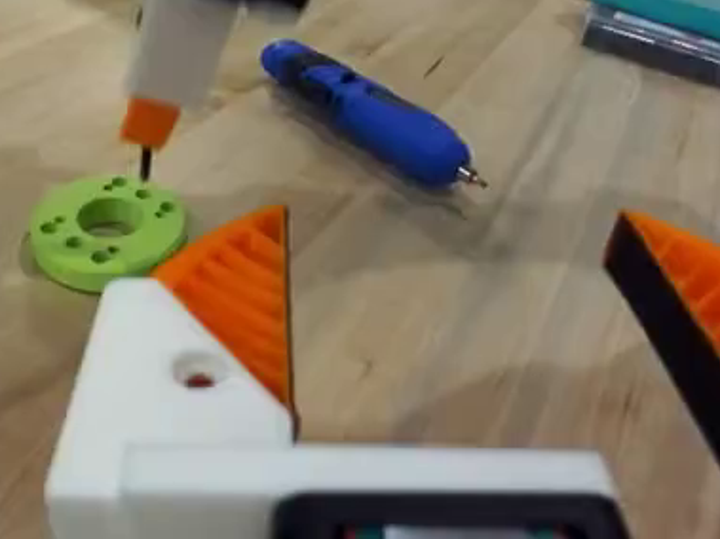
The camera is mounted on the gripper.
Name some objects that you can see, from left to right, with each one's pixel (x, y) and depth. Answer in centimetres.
- green round disc: [86, 234], 38.6 cm
- blue electric screwdriver: [403, 135], 49.0 cm

